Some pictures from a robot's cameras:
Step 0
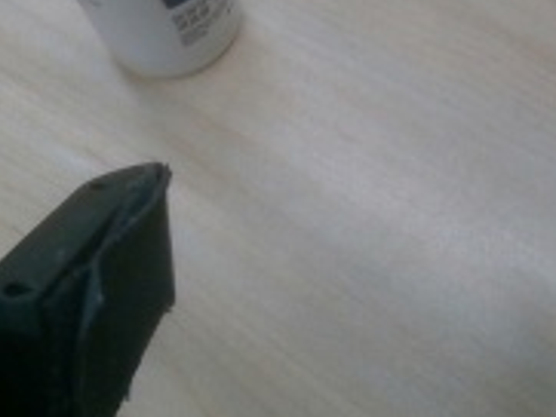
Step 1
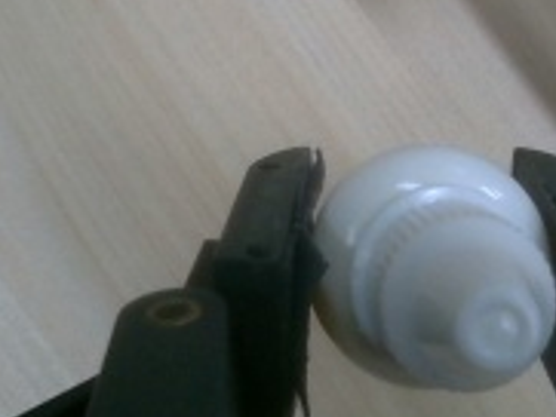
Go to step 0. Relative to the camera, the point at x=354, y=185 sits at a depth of thirteen centimetres.
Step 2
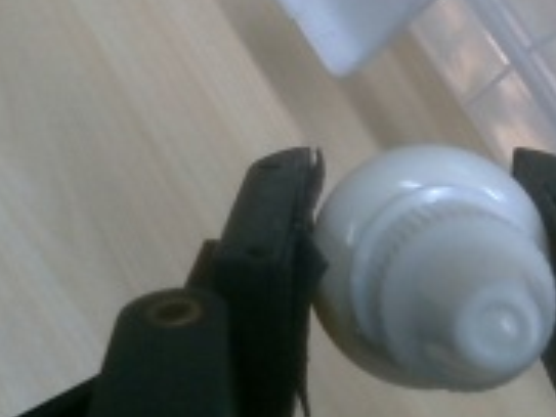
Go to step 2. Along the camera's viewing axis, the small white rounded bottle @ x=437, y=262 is seven centimetres out.
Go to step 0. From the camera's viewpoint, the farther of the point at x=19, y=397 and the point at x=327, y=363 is the point at x=327, y=363.
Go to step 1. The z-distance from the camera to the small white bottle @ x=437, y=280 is seven centimetres.
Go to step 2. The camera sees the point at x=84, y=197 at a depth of twenty-six centimetres.
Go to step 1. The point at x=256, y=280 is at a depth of seven centimetres.
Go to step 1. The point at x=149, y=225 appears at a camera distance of sixteen centimetres.
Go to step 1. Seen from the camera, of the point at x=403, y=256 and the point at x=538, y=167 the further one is the point at x=538, y=167.
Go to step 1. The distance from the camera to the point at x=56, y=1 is sixteen centimetres.
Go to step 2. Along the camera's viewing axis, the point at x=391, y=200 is eight centimetres out.
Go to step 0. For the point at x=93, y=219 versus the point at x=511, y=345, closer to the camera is the point at x=93, y=219.
